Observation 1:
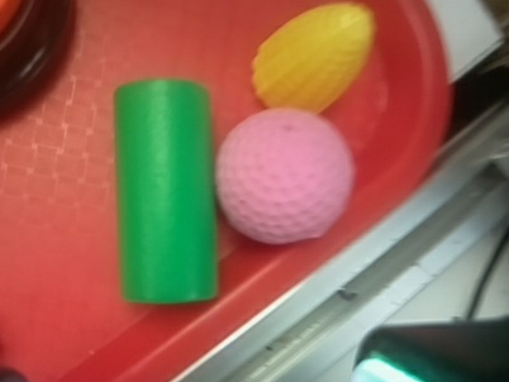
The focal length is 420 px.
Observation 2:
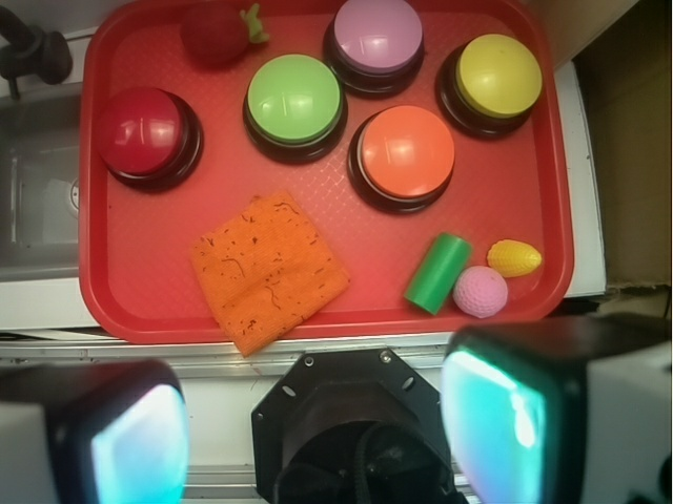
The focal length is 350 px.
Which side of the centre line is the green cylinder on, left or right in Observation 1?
left
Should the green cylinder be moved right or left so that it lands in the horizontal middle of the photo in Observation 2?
left
